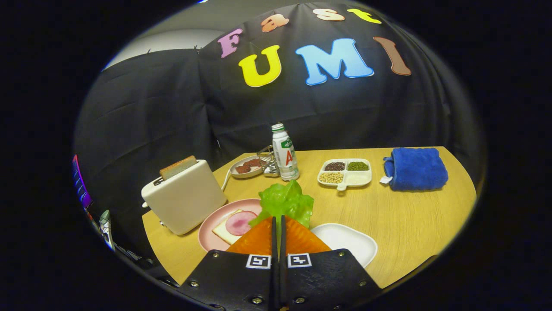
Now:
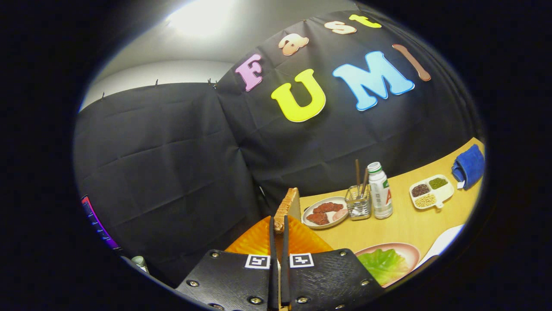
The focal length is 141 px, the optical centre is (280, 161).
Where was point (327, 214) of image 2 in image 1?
[252, 168]
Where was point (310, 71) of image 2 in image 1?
[276, 46]
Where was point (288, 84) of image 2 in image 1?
[254, 56]
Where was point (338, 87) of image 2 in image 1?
[297, 63]
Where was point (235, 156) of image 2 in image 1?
[199, 111]
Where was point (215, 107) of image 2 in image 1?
[192, 69]
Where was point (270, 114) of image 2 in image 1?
[234, 79]
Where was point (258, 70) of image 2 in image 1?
[236, 41]
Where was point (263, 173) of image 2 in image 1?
[220, 128]
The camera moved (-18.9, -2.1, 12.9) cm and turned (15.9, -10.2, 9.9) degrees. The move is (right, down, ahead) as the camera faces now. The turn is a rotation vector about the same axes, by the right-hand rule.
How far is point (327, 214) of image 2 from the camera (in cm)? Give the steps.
Same point in image 1: (252, 168)
Lens distortion: too large to triangulate
Estimated depth ≈ 49.0 cm
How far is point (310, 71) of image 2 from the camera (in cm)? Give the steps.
Same point in image 1: (276, 46)
Lens distortion: too large to triangulate
Estimated depth ≈ 64.7 cm
